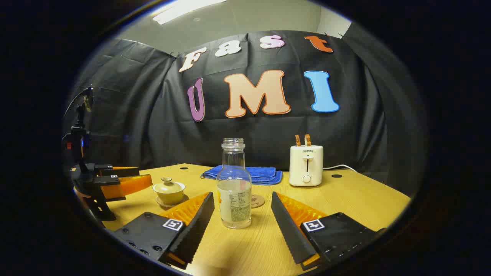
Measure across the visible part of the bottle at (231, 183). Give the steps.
True size ≈ 5.2 cm
Opposite edges: (217, 183), (251, 183)
Apparent size = 251 - 217 = 34 px
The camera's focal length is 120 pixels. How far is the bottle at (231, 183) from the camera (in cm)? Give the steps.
Distance = focal length · true size / apparent size = 120 · 5.2 / 34 = 18.4 cm
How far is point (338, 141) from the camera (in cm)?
51.4
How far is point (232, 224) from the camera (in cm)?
17.3
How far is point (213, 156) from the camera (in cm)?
77.9
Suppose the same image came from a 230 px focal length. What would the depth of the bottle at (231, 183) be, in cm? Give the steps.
Distance = focal length · true size / apparent size = 230 · 5.2 / 34 = 35.2 cm
